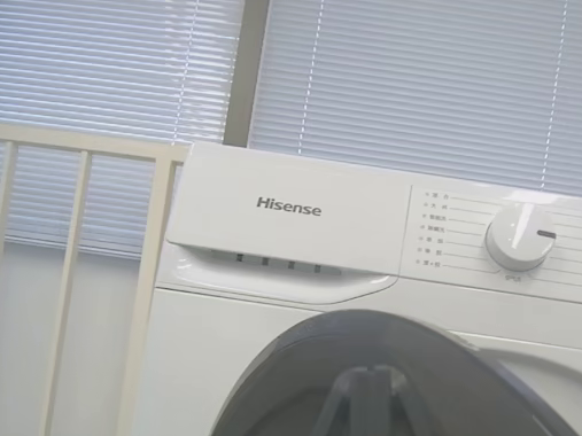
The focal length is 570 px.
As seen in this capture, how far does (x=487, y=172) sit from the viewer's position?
1233 mm

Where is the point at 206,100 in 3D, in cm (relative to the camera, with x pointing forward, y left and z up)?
(137.6, 18.6, 26.1)

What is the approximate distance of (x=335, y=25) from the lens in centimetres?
135.6

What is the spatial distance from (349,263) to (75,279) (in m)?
0.99

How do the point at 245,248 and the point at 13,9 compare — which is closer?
the point at 245,248

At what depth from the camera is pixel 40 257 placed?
4.324 feet

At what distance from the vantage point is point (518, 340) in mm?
408

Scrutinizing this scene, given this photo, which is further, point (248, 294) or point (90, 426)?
point (90, 426)

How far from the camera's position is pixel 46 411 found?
1246mm

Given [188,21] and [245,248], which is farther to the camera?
[188,21]

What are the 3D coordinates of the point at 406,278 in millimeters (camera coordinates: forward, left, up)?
(436, -90, -48)

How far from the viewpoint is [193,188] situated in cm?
48.0

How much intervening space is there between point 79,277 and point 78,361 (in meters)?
0.18

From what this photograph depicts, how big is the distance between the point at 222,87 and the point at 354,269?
1009mm

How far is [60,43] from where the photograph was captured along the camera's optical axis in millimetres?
1448

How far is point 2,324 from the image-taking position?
130.7 cm

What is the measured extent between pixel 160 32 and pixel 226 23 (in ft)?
0.51

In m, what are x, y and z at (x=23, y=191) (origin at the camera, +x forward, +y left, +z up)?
(1.353, 0.575, 0.052)

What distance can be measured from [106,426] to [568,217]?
1.11m

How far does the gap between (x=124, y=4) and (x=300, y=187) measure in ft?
3.75

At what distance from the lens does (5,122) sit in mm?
1434
